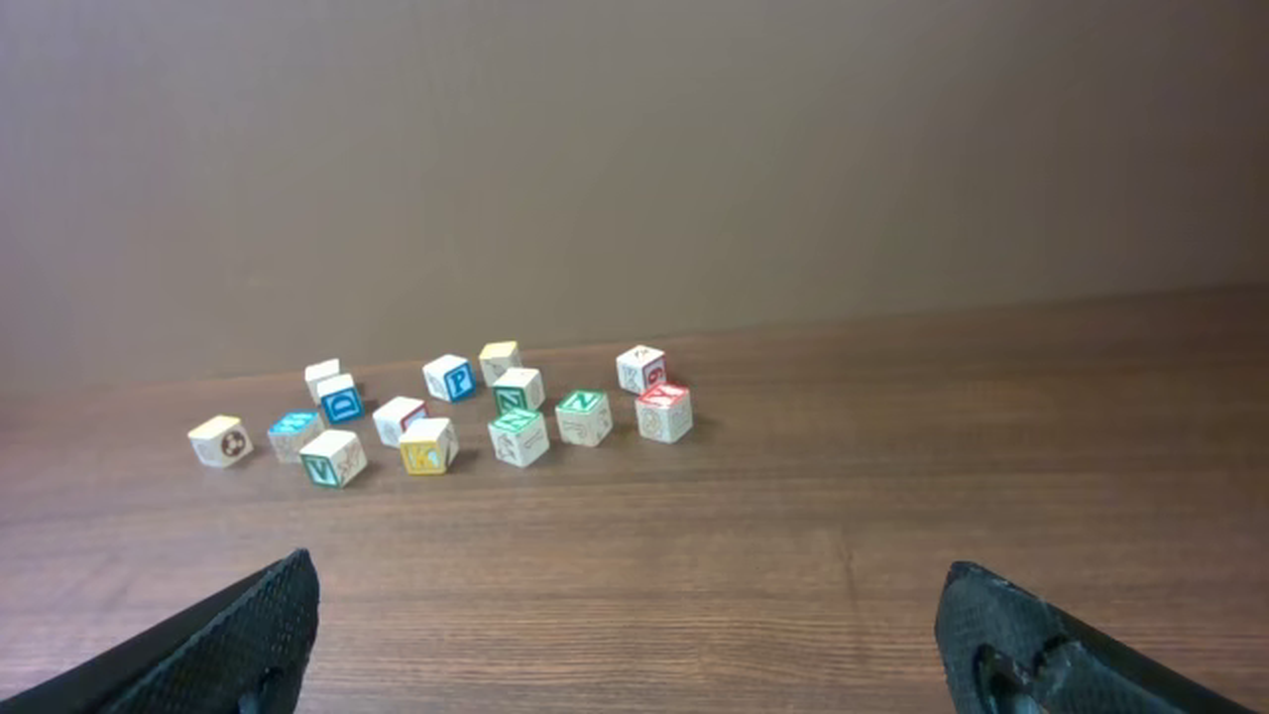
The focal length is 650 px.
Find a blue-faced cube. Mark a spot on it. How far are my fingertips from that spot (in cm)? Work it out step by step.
Where the fingertips would meet: at (626, 592), depth ≈ 9.5 cm
Blue-faced cube: at (298, 427), depth ≈ 50.9 cm
Forward = object depth - fingertip depth = 50.9 - 9.5 = 41.4 cm
Right of the fingertips ≈ -26.2 cm
Down from the fingertips ≈ 2.2 cm
Straight-line distance = sqrt(forward^2 + right^2 + down^2) = sqrt(41.4^2 + (-26.2)^2 + 2.2^2) = 49.0 cm
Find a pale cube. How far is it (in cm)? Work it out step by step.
Location: (583, 415)
Edges: (583, 391), (583, 445)
Size in pixels = 445 - 391 = 54 px
True size ≈ 3.9 cm
Distance from the camera = focal length * true size / size in pixels = 650 * 3.9 / 54 = 46.9 cm
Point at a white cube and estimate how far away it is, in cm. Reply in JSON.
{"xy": [219, 437], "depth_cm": 51.7}
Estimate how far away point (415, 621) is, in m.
0.344
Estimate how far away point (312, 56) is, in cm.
55.9
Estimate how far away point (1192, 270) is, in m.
0.565
